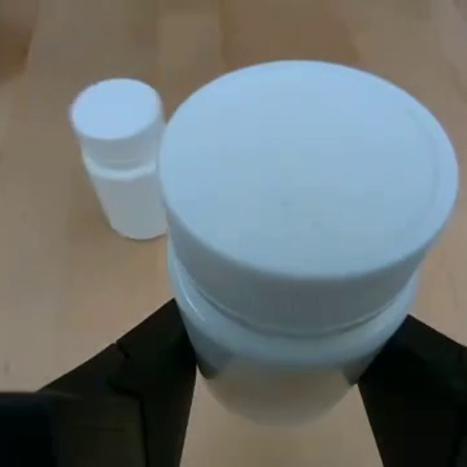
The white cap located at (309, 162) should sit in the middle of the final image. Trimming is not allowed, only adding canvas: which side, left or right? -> right
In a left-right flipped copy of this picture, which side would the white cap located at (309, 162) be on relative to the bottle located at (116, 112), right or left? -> left
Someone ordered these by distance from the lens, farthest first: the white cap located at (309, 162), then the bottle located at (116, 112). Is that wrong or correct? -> wrong
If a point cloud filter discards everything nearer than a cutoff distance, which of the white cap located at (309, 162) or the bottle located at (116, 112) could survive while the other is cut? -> the bottle
